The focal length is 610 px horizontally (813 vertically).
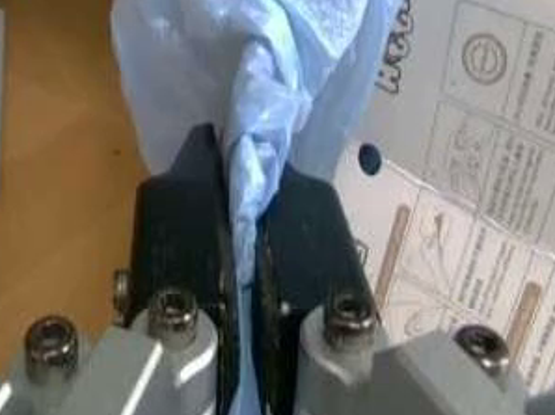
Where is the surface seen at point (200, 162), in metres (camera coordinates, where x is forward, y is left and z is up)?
(0.108, 0.014, 0.006)

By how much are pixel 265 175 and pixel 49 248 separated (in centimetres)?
86.0

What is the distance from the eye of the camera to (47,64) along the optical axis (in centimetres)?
99.5

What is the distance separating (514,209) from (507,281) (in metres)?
0.01

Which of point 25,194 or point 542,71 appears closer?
point 542,71

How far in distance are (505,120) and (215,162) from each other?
0.08 m

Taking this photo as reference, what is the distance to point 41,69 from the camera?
98.4 centimetres

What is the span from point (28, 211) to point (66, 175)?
82 millimetres

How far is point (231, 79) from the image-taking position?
0.11 metres

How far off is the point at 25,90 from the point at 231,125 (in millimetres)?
957

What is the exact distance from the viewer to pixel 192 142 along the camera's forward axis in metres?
0.11

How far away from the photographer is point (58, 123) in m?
0.97

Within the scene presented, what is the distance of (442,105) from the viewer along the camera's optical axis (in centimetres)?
16.3

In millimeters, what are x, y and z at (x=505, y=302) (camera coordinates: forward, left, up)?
(166, -57, -18)

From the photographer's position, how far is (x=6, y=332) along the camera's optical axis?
0.81 metres

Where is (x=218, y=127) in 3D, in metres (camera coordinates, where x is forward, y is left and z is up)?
(0.115, 0.011, 0.011)

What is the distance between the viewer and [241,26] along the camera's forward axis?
101 millimetres

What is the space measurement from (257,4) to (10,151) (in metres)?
0.91

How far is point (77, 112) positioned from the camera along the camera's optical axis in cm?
99.8

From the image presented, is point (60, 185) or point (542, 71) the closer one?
point (542, 71)
